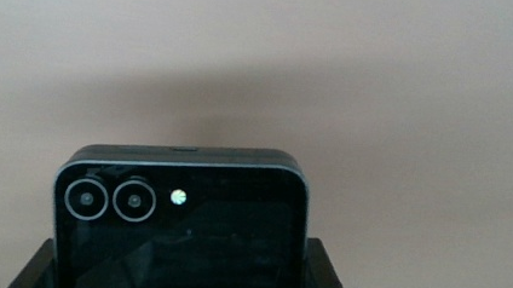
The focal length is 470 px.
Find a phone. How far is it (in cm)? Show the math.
Location: (179, 240)
Edge pixels: (56, 254), (304, 254)
Apparent size = 304 − 56 = 248 px
Physical size ≈ 7.3 cm
Depth = focal length × physical size / apparent size = 470 × 7.3 / 248 = 13.8 cm
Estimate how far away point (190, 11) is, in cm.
28.6
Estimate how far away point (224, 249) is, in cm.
14.0
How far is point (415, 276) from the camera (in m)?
0.333
